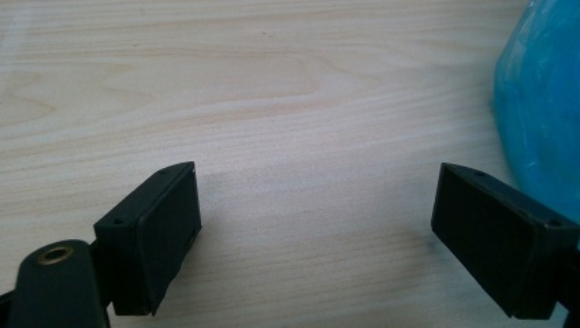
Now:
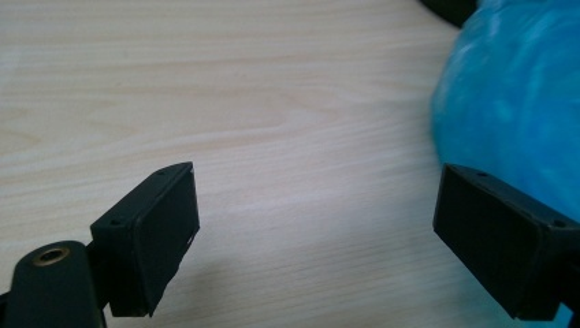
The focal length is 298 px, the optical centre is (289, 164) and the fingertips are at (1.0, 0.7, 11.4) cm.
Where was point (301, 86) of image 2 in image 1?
[338, 48]
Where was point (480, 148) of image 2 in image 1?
[559, 125]
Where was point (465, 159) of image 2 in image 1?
[538, 135]
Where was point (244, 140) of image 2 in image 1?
[272, 110]
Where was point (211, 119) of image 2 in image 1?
[236, 86]
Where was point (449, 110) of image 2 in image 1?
[523, 75]
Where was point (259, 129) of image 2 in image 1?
[289, 97]
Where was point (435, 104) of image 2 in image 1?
[502, 69]
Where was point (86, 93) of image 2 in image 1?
[102, 56]
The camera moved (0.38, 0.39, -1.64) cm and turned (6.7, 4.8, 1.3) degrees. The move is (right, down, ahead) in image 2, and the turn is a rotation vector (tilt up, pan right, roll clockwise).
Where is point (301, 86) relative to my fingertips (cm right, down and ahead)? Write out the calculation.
Same point in image 1: (338, 48)
Lens distortion: small
Corrected for the turn = (338, 48) rotated by (-6.7, -4.8, -1.3) degrees = (309, 87)
Parallax in x = 309 − 301 = 8 px, too small to triangulate
Estimated depth ≈ 17.6 cm
Right of the camera = (x − centre x) × depth / focal length = (301 − 289) × 17.6 / 298 = 0.7 cm
Down from the camera = (y − centre y) × depth / focal length = (86 − 164) × 17.6 / 298 = -4.6 cm
Offset = (right, down, depth) − fingertips = (0.7, -4.6, 17.6) − (1.0, 0.7, 11.4) = (-0.3, -5.3, 6.2) cm
Between the fingers? no
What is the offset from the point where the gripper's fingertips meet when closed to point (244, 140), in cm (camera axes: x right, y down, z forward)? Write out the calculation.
Same point in image 1: (272, 110)
Lens distortion: small
Corrected for the turn = (272, 110) rotated by (-6.7, -4.8, -1.3) degrees = (246, 146)
Parallax in y = 146 − 140 = 6 px, too small to triangulate
Estimated depth ≈ 14.8 cm
Right of the camera = (x − centre x) × depth / focal length = (244 − 289) × 14.8 / 298 = -2.2 cm
Down from the camera = (y − centre y) × depth / focal length = (140 − 164) × 14.8 / 298 = -1.2 cm
Offset = (right, down, depth) − fingertips = (-2.2, -1.2, 14.8) − (1.0, 0.7, 11.4) = (-3.2, -1.9, 3.4) cm
Between the fingers? no
